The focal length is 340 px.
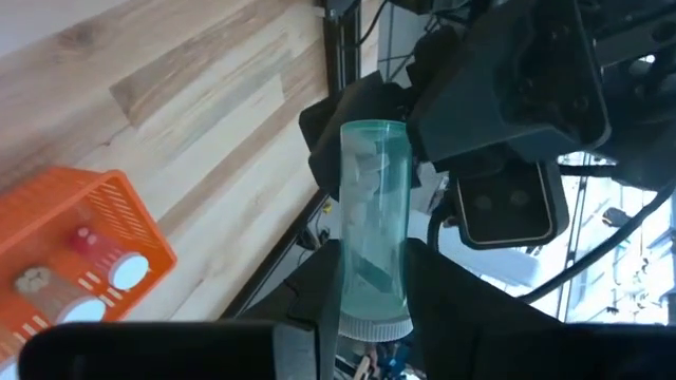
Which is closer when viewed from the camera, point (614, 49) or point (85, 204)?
point (614, 49)

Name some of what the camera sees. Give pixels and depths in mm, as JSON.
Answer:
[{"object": "white cap", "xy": [376, 329], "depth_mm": 96}]

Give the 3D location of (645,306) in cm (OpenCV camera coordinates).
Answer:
(252.6, 94.1, 281.2)

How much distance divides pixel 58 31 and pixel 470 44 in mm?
243

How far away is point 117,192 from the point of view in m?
0.23

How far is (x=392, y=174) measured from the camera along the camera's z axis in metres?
0.09

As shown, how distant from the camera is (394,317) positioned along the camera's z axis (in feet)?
0.32

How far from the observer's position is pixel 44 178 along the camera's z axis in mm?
224

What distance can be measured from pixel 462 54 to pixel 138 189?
11.54 inches

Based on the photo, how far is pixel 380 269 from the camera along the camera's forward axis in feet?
0.31

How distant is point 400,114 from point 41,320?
0.26 m

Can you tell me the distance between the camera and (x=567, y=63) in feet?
0.38

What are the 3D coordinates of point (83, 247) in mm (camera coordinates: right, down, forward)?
(-200, 43, 266)

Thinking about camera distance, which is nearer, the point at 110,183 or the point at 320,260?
the point at 320,260

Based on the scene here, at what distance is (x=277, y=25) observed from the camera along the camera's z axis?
1.247 feet

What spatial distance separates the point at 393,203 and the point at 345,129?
0.98 inches

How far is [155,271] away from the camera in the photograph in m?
0.28

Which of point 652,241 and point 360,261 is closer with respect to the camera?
point 360,261
